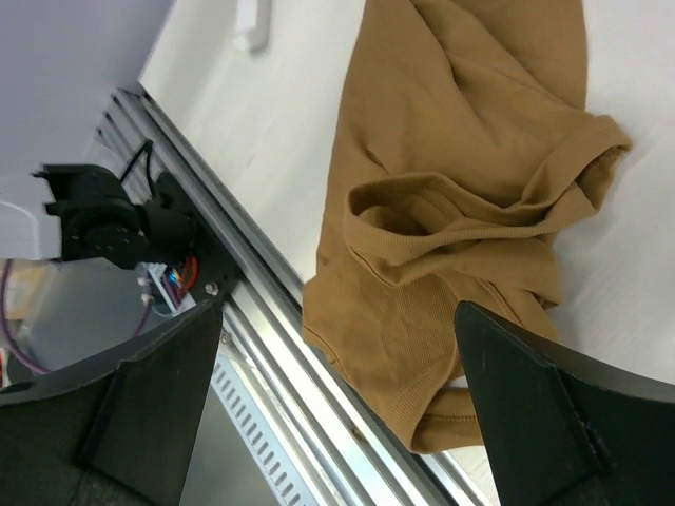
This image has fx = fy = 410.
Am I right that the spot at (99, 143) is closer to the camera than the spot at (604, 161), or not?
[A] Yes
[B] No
[B]

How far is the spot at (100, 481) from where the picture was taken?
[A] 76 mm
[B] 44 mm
[A]

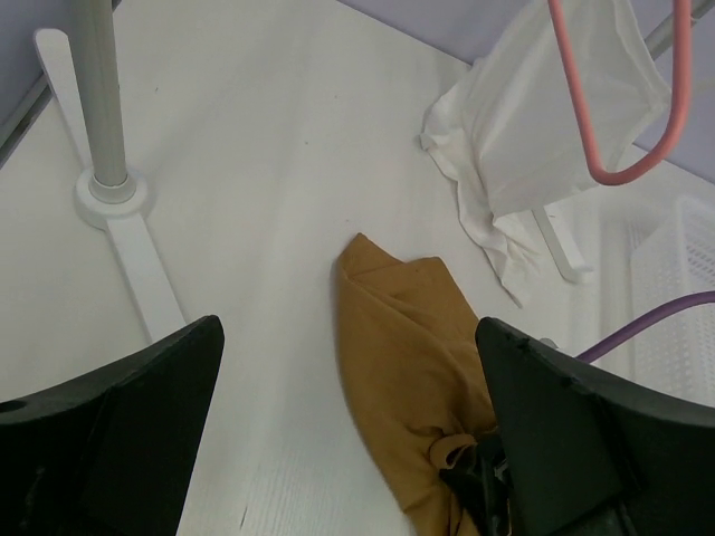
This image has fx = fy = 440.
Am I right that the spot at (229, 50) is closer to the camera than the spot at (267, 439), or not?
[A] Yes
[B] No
[B]

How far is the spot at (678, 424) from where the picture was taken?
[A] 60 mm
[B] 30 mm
[A]

